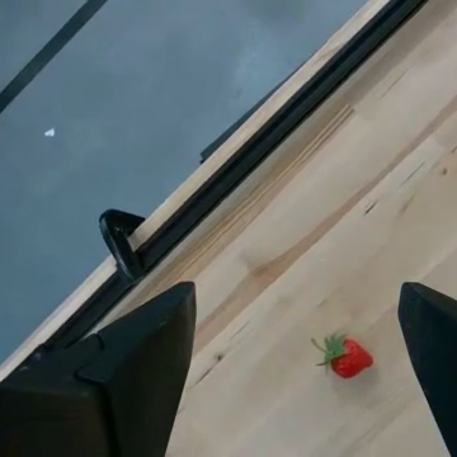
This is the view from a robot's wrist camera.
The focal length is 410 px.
How far forward until the jaws are level with the strawberry at (349, 356) (cm)? Roughly is fine.
Answer: 19
distance left right from fingers to the strawberry at (349, 356) (cm)? Roughly is fine. Use signs: + is right.
Answer: 6
